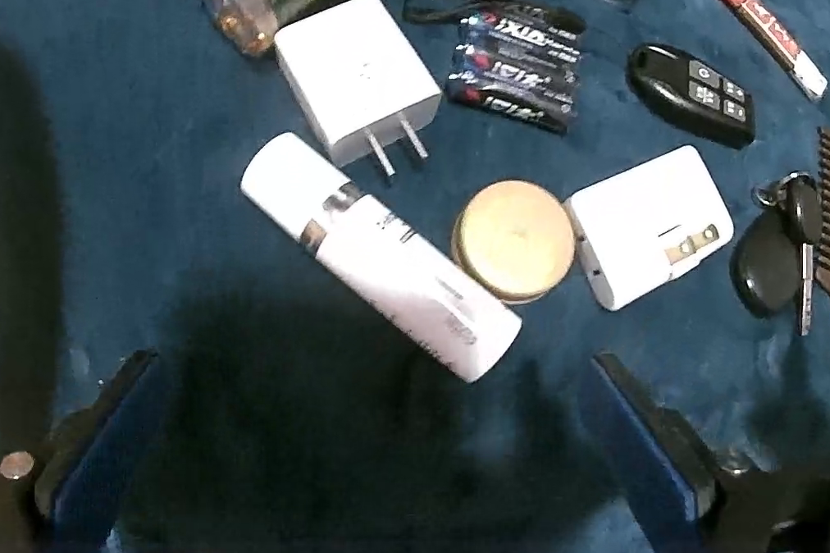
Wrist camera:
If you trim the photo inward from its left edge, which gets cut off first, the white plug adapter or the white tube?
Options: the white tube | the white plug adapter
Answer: the white tube
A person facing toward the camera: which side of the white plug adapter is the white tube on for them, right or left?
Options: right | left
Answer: right
